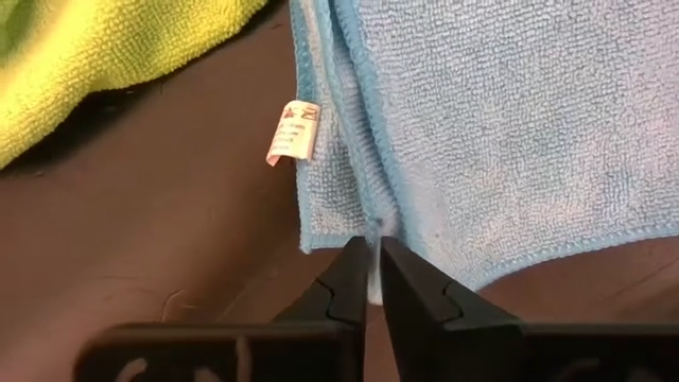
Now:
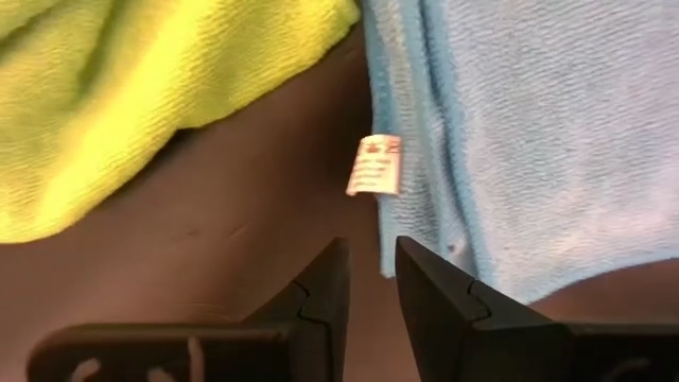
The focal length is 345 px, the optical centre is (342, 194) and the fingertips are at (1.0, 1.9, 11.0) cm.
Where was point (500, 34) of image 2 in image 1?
[414, 4]
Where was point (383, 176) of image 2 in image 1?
[295, 141]
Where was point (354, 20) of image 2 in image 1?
out of view
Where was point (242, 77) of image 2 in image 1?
[166, 41]
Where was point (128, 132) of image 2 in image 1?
[42, 79]
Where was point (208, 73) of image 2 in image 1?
[123, 28]
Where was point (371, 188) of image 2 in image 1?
[286, 154]
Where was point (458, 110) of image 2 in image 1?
[371, 70]
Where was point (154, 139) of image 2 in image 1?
[67, 90]
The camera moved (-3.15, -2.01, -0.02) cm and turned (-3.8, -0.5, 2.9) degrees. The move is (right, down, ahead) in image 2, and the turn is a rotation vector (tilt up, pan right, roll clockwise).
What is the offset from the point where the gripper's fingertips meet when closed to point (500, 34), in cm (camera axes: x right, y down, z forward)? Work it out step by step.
In image 1: (414, 4)
Lens distortion: small
Without the rotation = (414, 4) rotated by (3.8, 0.5, -2.9) degrees = (409, -31)
Shift in x = 409 - 500 = -91 px
Pixels from centre = 409 - 342 = 67 px
Depth = (focal length · move right - pixels from centre · move ahead) / shift = (345 · (-3.15) - 67 · (-0.02)) / (-91) = (-1086.75 - (-1.34)) / (-91) = -1085.41 / (-91) = 11.9 cm
Right of the camera = (x - centre x) · depth / focal length = (500 - 342) · 11.9 / 345 = 5.4 cm
Down from the camera = (y - centre y) · depth / focal length = (34 - 194) · 11.9 / 345 = -5.5 cm
Offset = (right, down, depth) - fingertips = (5.4, -5.5, 11.9) - (1.0, 1.9, 11.0) = (4.4, -7.4, 0.9) cm
Between the fingers? no
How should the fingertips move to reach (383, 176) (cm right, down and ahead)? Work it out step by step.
In image 1: (295, 141)
Lens distortion: small
Without the rotation = (295, 141) rotated by (3.8, 0.5, -2.9) degrees = (294, 120)
Shift in x = 294 - 383 = -89 px
Pixels from centre = 294 - 342 = -48 px
Depth = (focal length · move right - pixels from centre · move ahead) / shift = (345 · (-3.15) - (-48) · (-0.02)) / (-89) = (-1086.75 - 0.96) / (-89) = -1087.71 / (-89) = 12.2 cm
Right of the camera = (x - centre x) · depth / focal length = (383 - 342) · 12.2 / 345 = 1.4 cm
Down from the camera = (y - centre y) · depth / focal length = (176 - 194) · 12.2 / 345 = -0.6 cm
Offset = (right, down, depth) - fingertips = (1.4, -0.6, 12.2) - (1.0, 1.9, 11.0) = (0.4, -2.5, 1.2) cm
Between the fingers? no
